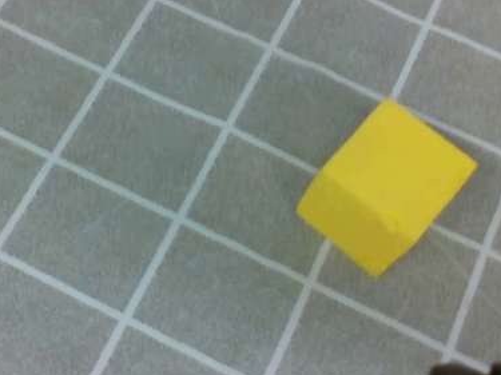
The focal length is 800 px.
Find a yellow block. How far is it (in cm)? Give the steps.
Location: (396, 175)
Edges: (337, 244), (431, 130)
Apparent size = sqrt((431 - 337)^2 + (244 - 130)^2) = 148 px
Physical size ≈ 4.7 cm
Distance from the camera = focal length * physical size / apparent size = 800 * 4.7 / 148 = 25.4 cm
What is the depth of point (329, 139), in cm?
28.8
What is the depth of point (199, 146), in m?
0.283
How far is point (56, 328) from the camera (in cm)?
25.3
